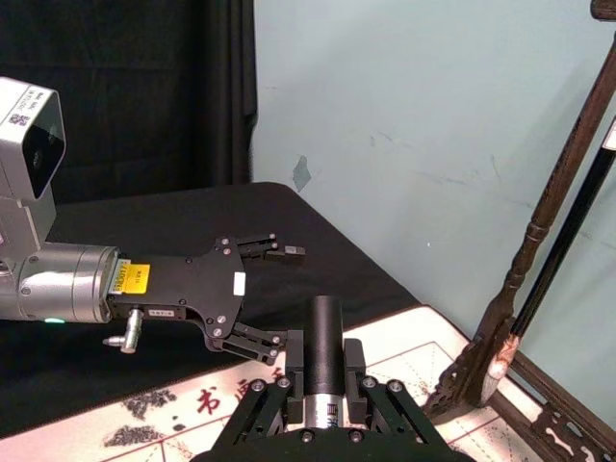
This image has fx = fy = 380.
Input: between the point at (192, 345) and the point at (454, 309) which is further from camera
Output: the point at (454, 309)
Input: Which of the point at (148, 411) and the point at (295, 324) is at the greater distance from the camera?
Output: the point at (295, 324)
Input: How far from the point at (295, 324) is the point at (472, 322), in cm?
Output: 21 cm
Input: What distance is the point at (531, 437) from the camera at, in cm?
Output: 28 cm
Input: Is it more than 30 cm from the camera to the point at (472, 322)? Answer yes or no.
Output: yes
